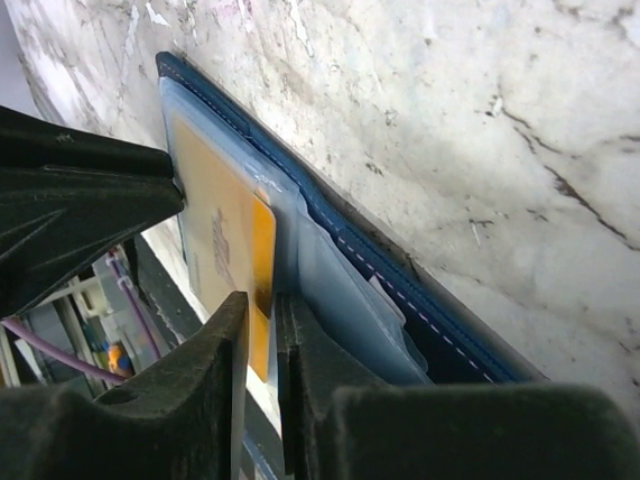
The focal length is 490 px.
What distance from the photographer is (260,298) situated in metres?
0.150

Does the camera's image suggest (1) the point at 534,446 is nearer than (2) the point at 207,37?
Yes

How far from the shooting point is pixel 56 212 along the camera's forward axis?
146mm

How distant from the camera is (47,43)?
37.4 centimetres

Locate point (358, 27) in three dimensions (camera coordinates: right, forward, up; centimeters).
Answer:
(0.7, 8.6, 3.7)

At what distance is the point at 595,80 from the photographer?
5.8 cm

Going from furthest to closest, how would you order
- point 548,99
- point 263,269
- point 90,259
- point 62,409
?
point 90,259
point 263,269
point 548,99
point 62,409

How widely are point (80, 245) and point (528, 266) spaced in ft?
0.468

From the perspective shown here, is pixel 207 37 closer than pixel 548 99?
No

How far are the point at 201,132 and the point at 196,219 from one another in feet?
0.125

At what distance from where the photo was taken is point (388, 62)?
3.29 inches

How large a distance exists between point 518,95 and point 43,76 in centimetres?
53.5

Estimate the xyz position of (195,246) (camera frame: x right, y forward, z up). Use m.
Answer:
(-0.048, 0.183, -0.002)

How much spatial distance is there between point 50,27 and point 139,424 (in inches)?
15.07

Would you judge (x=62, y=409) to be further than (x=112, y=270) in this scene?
No

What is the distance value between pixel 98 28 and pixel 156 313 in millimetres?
239

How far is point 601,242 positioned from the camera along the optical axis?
0.214 feet

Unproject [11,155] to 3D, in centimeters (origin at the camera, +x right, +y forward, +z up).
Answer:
(-9.9, 14.8, 2.7)

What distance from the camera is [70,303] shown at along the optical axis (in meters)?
2.503

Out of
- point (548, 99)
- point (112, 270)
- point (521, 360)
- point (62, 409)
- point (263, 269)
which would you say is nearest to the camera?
point (62, 409)

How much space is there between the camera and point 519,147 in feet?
0.228

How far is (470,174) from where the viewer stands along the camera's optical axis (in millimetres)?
78

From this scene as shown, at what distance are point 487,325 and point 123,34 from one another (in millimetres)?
190
